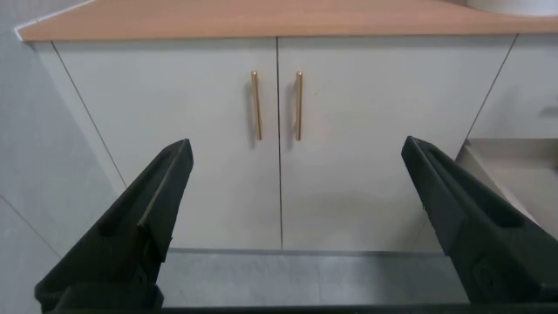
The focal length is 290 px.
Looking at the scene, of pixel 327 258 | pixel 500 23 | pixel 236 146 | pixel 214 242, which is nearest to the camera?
pixel 500 23

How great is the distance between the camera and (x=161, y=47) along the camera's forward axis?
48.0cm

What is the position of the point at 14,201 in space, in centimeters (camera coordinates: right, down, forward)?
(-42.9, 6.6, 46.4)

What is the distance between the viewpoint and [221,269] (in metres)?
0.969

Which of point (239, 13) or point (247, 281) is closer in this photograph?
point (239, 13)

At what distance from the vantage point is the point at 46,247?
1.732 feet

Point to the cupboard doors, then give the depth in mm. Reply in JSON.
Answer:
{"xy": [275, 174], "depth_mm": 675}

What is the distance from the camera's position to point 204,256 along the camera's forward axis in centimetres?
100.0

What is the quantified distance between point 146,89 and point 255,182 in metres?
0.312

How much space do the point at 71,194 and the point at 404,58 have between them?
0.685 metres

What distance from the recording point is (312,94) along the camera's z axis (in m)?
0.532

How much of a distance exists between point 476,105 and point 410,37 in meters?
0.201

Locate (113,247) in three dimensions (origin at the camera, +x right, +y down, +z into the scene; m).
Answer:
(-0.041, 0.022, 0.072)

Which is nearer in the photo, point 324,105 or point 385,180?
point 324,105

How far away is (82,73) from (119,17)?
121 mm

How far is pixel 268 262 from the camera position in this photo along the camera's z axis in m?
0.983

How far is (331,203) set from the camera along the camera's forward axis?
738 millimetres

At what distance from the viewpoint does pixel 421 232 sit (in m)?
0.801
